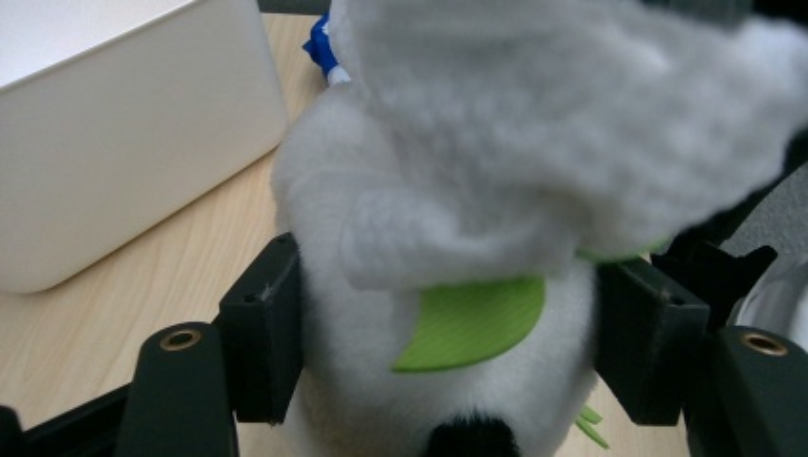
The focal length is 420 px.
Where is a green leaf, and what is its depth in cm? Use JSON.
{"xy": [477, 324], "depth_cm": 7.4}
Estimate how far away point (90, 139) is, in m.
0.24
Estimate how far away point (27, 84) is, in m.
0.20
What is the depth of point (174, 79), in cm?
25.1
